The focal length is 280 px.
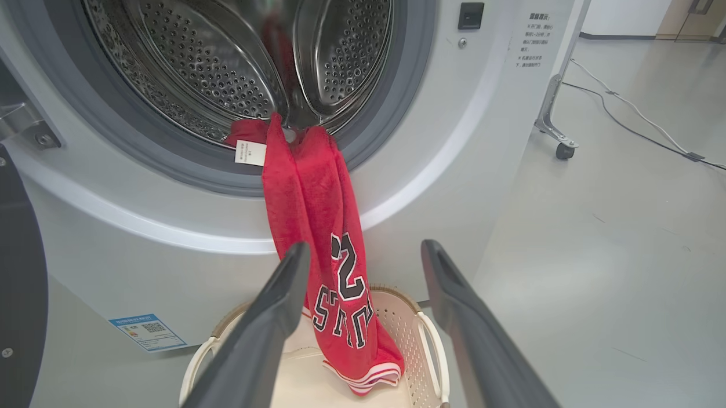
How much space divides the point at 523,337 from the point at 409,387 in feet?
0.783

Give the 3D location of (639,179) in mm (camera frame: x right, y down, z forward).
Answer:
(875, -78, 881)

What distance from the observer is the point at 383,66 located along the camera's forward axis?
11.31 inches

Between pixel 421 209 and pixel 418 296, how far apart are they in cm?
20.7

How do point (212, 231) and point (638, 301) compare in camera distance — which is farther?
point (638, 301)

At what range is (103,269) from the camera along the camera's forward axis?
315 millimetres

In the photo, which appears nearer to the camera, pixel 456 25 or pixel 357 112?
pixel 456 25

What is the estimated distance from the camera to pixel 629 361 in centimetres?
44.6

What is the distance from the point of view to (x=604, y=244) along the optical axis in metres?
0.666

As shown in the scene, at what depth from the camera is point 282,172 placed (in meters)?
0.296

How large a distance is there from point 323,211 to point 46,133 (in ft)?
0.836

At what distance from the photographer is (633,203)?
2.586ft

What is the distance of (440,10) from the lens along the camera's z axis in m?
0.246

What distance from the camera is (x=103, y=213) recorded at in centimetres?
28.0

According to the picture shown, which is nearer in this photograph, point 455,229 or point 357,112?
point 357,112

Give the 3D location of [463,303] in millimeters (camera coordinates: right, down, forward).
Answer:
(26, 26, 73)

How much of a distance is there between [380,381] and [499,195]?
30.0 centimetres
